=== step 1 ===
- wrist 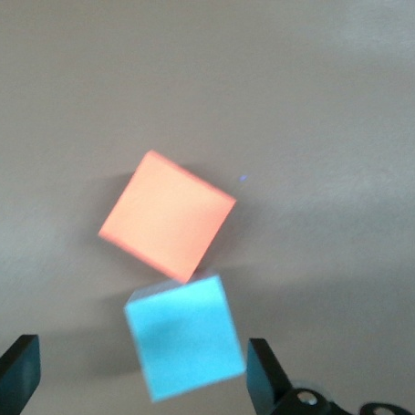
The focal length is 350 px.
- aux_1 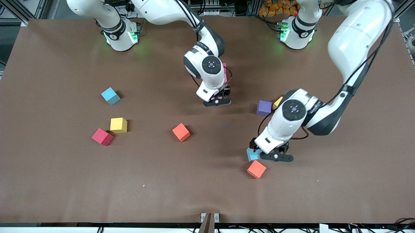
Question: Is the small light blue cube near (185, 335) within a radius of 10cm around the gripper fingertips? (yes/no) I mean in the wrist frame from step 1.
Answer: yes

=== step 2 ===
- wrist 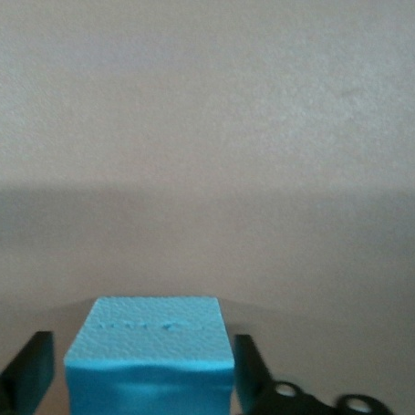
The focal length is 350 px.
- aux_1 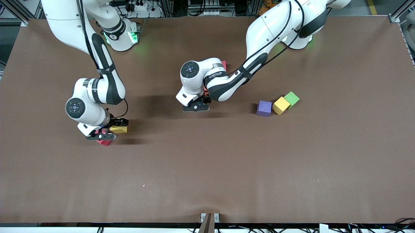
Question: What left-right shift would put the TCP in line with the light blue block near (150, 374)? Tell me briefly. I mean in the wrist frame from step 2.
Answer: 0.5cm to the right or so.

